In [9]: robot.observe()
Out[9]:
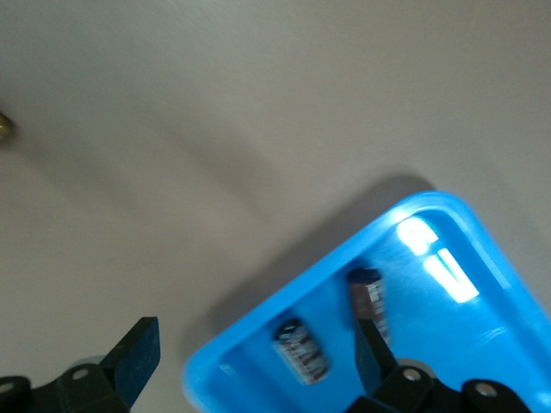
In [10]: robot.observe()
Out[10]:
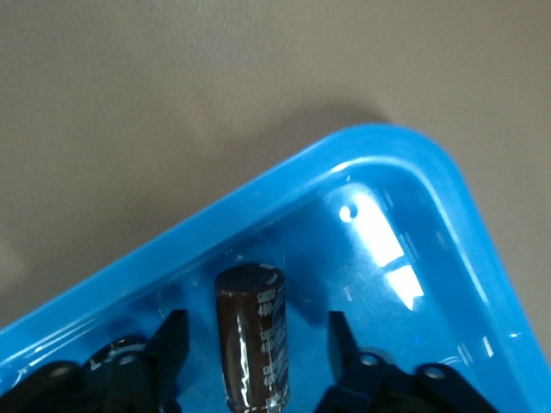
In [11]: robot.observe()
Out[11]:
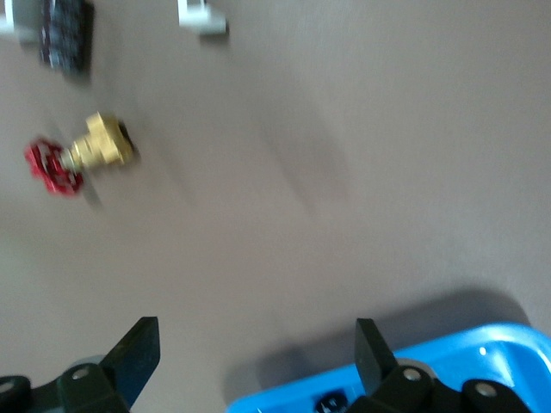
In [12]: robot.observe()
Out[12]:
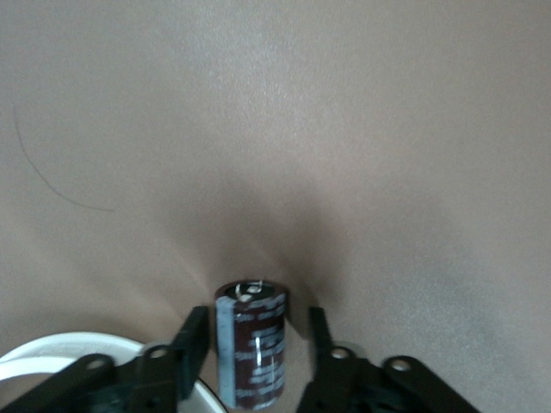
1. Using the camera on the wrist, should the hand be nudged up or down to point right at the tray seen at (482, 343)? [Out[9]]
down
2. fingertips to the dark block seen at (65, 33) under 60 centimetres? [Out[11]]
yes
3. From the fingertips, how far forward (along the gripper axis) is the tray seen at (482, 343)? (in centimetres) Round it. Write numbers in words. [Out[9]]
twelve centimetres
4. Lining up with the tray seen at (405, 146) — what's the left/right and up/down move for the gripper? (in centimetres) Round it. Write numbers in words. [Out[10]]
right: five centimetres / up: nine centimetres
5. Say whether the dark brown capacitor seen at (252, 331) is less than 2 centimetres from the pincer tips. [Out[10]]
no
